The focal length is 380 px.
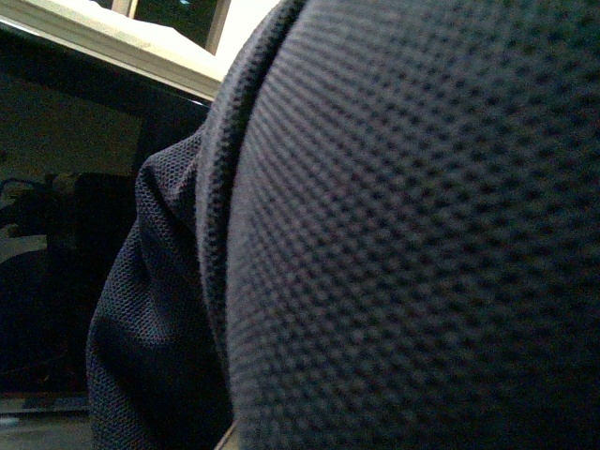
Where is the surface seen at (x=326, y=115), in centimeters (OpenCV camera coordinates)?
(0.5, -1.9, 6.2)

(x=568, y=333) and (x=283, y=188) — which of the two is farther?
(x=283, y=188)

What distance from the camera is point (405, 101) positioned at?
5.6cm

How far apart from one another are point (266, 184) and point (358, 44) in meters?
0.028

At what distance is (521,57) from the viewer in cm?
5.0

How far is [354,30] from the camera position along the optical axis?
62 mm

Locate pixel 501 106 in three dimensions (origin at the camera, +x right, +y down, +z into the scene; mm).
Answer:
(27, -17, 50)

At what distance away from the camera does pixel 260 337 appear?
6.5 cm

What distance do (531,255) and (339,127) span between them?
0.033 m

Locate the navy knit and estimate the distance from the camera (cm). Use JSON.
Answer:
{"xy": [404, 244], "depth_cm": 5.3}

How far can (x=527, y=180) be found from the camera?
4.8 cm

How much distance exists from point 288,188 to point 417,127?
0.023m

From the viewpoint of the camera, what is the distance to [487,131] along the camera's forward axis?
5.0 centimetres

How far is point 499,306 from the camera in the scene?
0.157 ft

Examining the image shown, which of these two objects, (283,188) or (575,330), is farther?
(283,188)

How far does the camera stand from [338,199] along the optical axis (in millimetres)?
59
